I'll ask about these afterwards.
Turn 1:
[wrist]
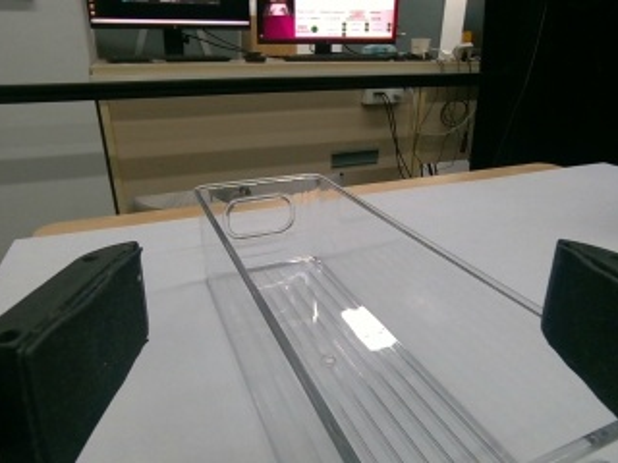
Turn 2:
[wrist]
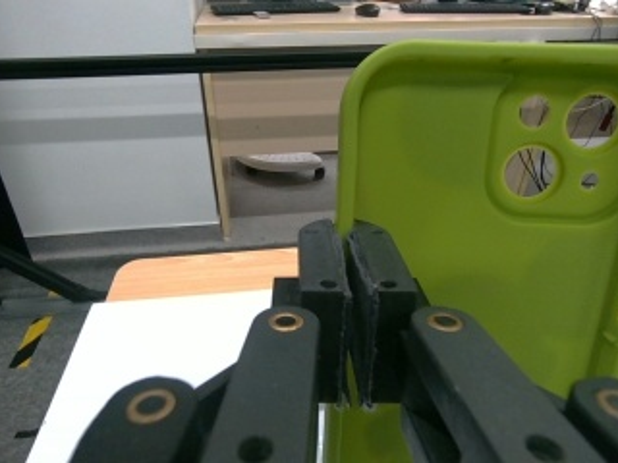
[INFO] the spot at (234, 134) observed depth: 1.42 m
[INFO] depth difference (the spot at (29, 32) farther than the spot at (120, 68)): 0.16 m
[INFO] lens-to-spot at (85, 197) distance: 1.42 m
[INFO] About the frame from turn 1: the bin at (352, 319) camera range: 0.28 m
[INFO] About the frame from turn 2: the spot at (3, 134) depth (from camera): 1.26 m
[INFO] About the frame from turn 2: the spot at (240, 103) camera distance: 1.36 m
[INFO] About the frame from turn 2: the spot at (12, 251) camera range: 1.19 m
